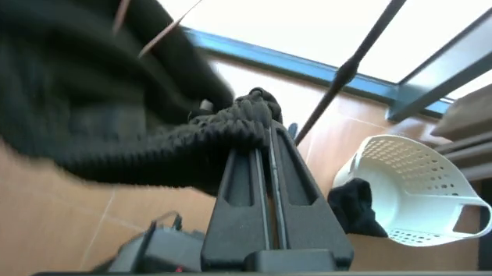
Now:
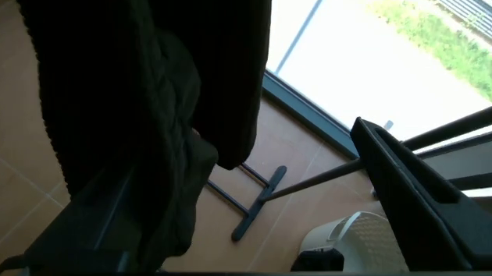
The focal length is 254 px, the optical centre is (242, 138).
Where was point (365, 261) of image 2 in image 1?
[396, 182]
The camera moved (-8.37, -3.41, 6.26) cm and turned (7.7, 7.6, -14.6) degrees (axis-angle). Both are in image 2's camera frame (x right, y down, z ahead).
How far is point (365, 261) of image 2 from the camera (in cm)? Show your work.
In image 1: (396, 182)
Lens distortion: small
Corrected for the turn = (396, 182) rotated by (-7.7, -7.6, 14.6) degrees = (339, 247)
Parallax in x = 339 - 365 = -26 px
Pixels from centre = 339 - 242 = 97 px
Depth = (focal length * move right - pixels from centre * move ahead) / parallax = (254 * (-8.37) - 97 * 6.26) / (-26) = (-2125.98 - 607.22) / (-26) = -2733.2 / (-26) = 105.1 cm
